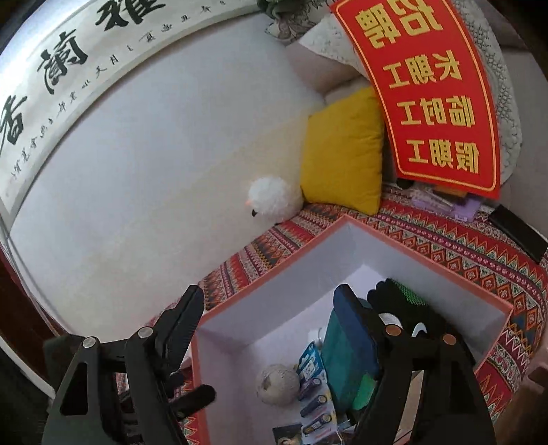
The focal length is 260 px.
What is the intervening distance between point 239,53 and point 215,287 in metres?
0.870

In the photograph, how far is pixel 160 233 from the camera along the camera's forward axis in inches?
28.88

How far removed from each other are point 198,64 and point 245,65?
0.179 m

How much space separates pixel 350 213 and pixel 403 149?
9.07 inches

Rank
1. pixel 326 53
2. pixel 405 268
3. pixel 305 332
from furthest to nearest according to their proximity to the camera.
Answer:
pixel 326 53 → pixel 305 332 → pixel 405 268

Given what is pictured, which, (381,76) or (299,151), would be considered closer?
(381,76)

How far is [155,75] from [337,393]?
1.004m

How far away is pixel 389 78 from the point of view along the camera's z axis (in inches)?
15.27

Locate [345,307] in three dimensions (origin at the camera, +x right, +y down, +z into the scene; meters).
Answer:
(0.029, 0.034, 0.084)

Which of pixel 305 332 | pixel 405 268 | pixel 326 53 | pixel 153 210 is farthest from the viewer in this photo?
pixel 153 210

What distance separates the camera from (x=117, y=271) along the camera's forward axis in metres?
0.705

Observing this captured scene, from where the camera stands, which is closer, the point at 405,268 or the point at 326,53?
the point at 405,268

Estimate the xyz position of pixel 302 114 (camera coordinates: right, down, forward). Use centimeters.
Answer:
(11.2, -42.1, 80.4)

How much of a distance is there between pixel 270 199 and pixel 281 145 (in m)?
0.226

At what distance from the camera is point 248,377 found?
12.91 inches

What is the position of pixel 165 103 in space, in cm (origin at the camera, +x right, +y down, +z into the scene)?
(-38.6, -43.2, 65.8)

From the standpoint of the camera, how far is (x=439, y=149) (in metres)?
0.371

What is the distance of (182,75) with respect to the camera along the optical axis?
2.136 feet

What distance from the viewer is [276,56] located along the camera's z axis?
72.7 centimetres

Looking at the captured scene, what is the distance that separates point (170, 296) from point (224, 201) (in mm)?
431

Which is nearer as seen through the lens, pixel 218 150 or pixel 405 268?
pixel 405 268

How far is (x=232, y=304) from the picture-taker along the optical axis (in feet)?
1.179

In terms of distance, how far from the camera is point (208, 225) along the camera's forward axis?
30.63 inches
